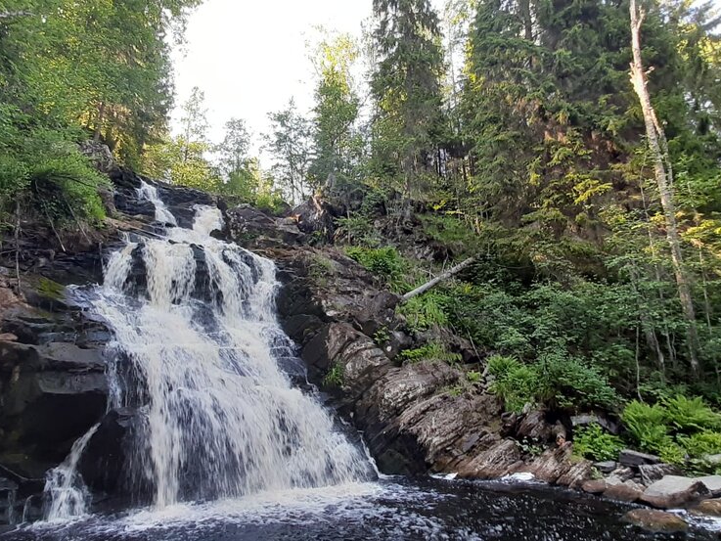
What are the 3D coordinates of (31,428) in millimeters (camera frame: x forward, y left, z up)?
(7322, 5189, -2482)

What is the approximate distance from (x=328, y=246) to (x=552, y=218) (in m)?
8.70

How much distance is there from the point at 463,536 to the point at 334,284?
9.24 m

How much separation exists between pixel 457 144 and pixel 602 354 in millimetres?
13011

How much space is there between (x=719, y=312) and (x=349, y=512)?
1130 cm

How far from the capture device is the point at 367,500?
7599mm

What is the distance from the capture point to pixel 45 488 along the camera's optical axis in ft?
23.2

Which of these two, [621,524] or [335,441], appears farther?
[335,441]

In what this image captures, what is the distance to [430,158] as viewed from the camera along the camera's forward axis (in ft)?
74.0

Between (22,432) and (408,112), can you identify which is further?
(408,112)

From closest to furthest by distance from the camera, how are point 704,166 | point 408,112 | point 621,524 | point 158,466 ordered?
point 621,524 → point 158,466 → point 704,166 → point 408,112

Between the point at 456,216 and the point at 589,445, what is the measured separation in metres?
11.8

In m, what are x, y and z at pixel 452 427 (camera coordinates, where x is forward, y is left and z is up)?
(10.01, -1.91, -3.27)

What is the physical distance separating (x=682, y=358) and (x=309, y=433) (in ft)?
32.1

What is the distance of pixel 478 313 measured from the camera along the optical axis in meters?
14.4

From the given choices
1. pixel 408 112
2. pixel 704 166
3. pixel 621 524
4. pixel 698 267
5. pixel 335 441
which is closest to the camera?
pixel 621 524

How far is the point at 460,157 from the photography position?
2210 cm

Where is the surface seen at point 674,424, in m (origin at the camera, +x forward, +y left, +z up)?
(9.58, -6.16, -3.02)

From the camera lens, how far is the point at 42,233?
11472 mm

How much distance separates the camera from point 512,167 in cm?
1748

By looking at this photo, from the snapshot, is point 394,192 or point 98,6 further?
point 394,192

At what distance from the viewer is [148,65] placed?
22219mm

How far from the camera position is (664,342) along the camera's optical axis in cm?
1283
